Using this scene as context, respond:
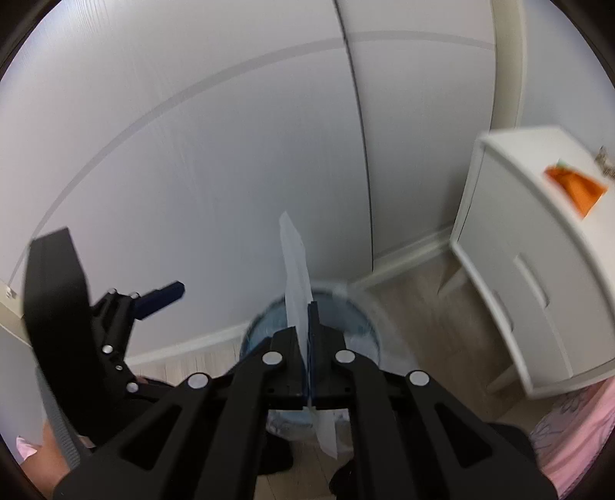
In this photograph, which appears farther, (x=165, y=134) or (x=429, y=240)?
(x=429, y=240)

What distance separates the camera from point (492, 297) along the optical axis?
0.35 metres

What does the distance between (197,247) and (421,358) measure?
0.62 metres

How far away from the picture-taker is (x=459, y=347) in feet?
1.76

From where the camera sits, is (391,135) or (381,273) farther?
(381,273)

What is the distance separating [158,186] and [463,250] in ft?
1.83

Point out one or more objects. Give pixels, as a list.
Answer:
- white nightstand (538, 277)

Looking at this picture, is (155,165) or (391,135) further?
(391,135)

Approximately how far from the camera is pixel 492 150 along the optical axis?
0.750 ft

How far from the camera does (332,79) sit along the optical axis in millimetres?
238

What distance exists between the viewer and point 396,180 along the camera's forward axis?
17.21 inches

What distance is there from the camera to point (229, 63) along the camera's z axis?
188 millimetres

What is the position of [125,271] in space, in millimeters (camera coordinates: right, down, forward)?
(-344, 31, 356)

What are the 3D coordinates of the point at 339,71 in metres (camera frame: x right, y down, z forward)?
(0.043, -0.232, 0.230)

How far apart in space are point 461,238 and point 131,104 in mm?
590

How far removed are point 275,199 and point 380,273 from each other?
0.40 meters

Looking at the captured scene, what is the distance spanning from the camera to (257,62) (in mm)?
198

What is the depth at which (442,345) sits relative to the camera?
0.56 meters
